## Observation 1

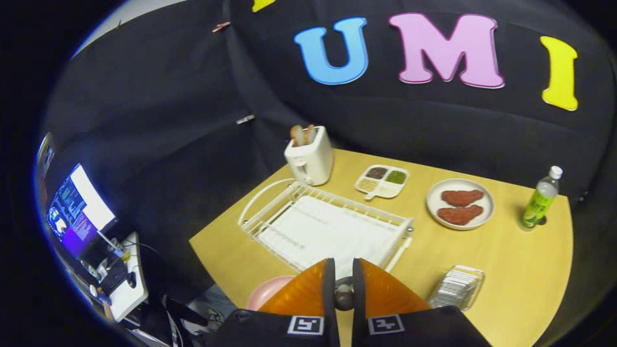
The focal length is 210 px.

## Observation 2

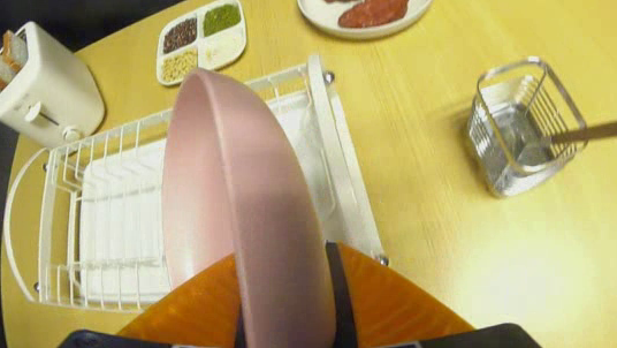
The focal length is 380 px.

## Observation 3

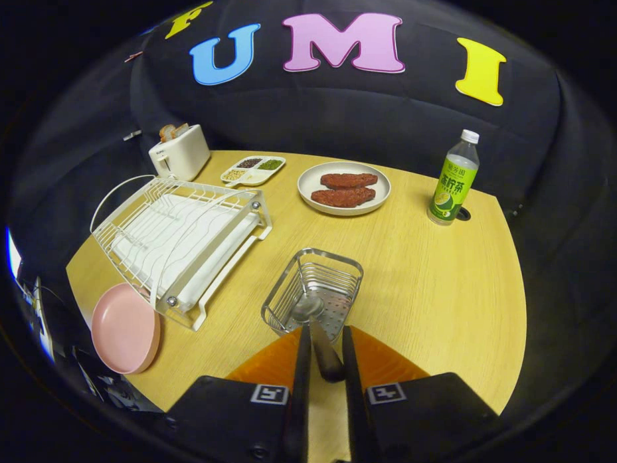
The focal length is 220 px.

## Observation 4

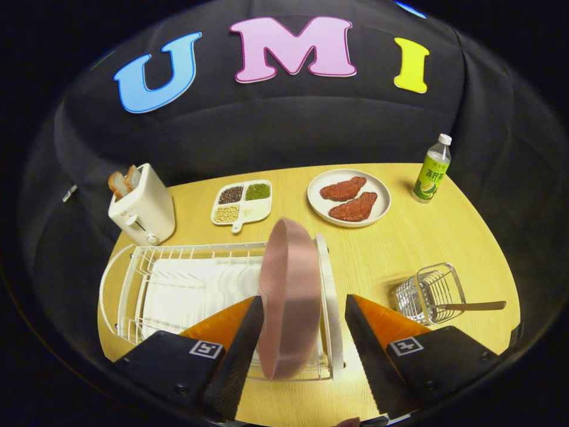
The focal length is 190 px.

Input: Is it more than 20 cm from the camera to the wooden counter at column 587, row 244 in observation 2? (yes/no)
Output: Yes
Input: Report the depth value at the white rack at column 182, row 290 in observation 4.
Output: 32.3 cm
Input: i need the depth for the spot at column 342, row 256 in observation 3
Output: 24.5 cm
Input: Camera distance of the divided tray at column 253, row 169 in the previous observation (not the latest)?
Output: 56.8 cm
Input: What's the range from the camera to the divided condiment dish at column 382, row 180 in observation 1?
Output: 65.7 cm
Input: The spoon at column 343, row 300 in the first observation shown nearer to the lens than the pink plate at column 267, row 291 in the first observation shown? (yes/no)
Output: Yes
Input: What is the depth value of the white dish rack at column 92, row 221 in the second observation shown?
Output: 45.3 cm
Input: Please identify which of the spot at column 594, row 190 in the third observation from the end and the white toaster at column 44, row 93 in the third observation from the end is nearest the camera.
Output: The spot at column 594, row 190 in the third observation from the end
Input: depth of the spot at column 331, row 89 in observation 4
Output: 44.2 cm
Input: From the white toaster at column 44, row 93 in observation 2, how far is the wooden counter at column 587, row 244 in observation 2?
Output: 67.3 cm
